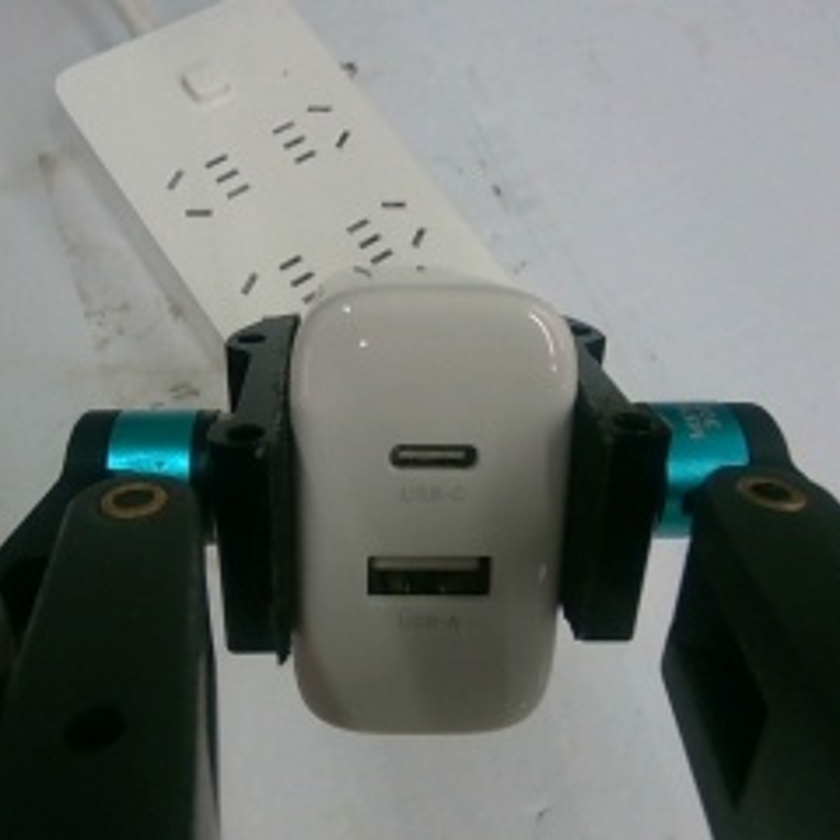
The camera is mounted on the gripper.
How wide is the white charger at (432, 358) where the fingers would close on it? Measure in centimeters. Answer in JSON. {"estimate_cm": 3.3}
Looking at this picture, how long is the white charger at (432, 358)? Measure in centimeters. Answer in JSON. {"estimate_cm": 5.9}
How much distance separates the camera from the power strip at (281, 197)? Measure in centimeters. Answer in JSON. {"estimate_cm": 23.7}
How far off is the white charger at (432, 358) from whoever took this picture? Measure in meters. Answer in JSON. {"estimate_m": 0.091}
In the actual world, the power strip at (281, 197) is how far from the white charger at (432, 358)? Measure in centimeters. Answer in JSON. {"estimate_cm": 16.1}
